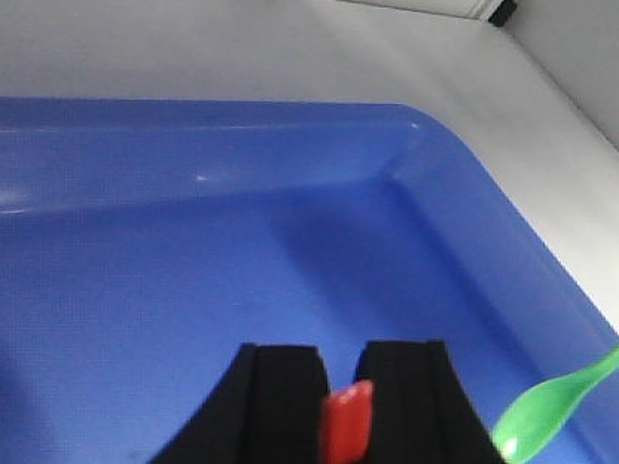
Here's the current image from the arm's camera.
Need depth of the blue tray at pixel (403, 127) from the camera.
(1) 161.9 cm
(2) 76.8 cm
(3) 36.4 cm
(3)
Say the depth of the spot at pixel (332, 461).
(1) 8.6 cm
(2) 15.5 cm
(1)
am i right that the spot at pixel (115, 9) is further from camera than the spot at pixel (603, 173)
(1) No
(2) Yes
(1)
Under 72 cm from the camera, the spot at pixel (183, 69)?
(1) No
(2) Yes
(2)
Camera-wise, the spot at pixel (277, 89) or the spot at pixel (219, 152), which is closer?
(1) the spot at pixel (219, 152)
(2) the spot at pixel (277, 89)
(1)
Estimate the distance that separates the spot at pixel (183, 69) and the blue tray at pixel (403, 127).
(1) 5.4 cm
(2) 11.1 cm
(2)
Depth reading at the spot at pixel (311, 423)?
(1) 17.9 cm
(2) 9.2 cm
(2)
